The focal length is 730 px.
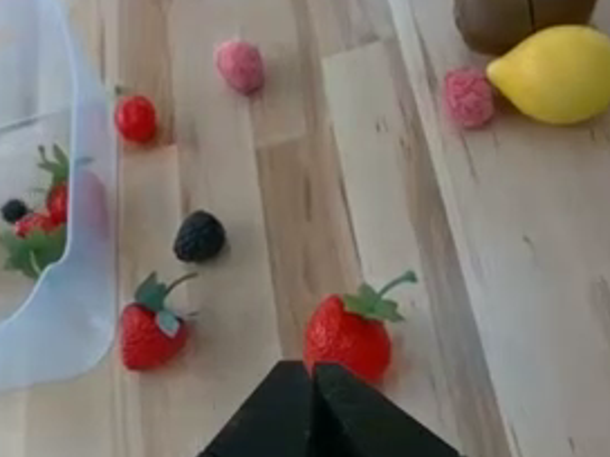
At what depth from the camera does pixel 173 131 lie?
0.402 meters

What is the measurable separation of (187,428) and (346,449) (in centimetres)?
25.5

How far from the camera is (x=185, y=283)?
355 mm

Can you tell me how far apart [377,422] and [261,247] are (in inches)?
10.76

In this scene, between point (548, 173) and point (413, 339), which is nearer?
point (413, 339)

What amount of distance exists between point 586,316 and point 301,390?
24.0 centimetres

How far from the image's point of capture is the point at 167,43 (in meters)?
0.436

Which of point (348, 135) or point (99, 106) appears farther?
point (99, 106)

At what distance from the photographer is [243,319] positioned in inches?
13.29

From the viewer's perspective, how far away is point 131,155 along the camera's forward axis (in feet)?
1.319

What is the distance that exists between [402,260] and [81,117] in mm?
199

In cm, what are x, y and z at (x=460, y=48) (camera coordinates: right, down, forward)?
(7.9, -9.1, 38.2)

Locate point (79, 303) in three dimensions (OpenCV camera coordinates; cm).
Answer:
(-10.7, 3.6, 33.6)

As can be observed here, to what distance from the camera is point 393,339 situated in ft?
1.037

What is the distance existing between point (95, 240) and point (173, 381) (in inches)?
3.31

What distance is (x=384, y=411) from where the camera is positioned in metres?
0.087

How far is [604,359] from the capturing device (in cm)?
29.2

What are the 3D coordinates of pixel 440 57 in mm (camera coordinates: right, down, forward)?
(69, -87, 383)

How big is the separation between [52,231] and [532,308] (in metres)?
0.243

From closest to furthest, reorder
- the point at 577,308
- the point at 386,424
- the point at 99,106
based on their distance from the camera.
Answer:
1. the point at 386,424
2. the point at 577,308
3. the point at 99,106

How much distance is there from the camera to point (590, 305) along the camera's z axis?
30.4 centimetres

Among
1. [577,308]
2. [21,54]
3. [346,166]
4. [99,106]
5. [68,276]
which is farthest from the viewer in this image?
[21,54]

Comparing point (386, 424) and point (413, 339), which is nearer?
point (386, 424)
